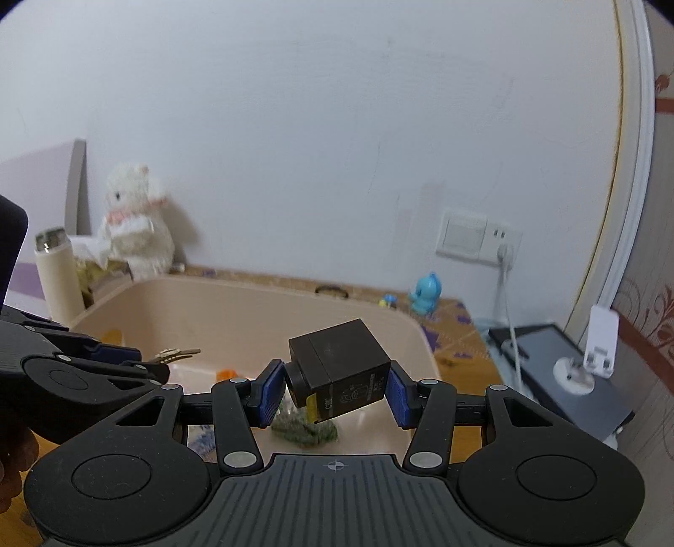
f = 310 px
**Question:** If a person carried the black cube-shaped box at (338,371) to the beige basket at (242,327), would they be moving it farther from the camera or closer to the camera?
**Answer:** farther

**Question:** is the blue figurine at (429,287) too wide for a gripper opening of 30 mm? Answer yes or no.
**Answer:** Yes.

**Question:** If the blue figurine is the reference, is the black cube-shaped box at (338,371) closer to the camera or farther away?
**Answer:** closer

**Question:** Moving the blue figurine toward the beige basket at (242,327): is that a move to the left or to the right in this view?
**Answer:** left

**Question:** The blue figurine doesn't move. Which direction in the frame, up or down, does the black cube-shaped box at (338,371) have to travel to reach it?
**Answer:** up

